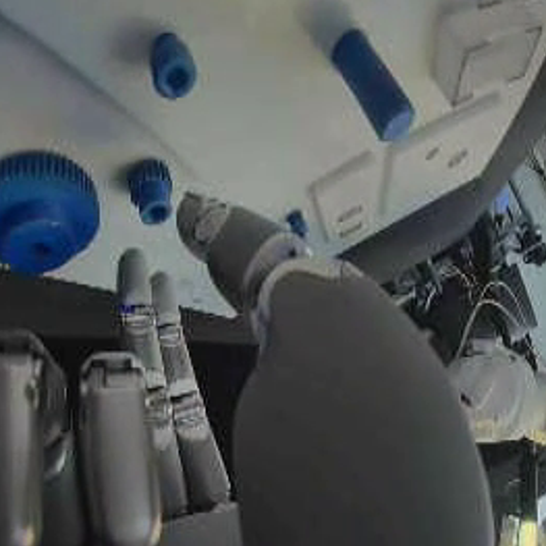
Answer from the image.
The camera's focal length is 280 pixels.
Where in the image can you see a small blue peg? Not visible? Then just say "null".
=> x=150, y=187
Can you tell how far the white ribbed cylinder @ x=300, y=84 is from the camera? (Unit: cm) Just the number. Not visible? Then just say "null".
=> null
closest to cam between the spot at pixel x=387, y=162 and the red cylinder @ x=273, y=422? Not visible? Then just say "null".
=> null
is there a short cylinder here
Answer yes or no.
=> yes
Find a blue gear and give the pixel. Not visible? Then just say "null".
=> x=36, y=208
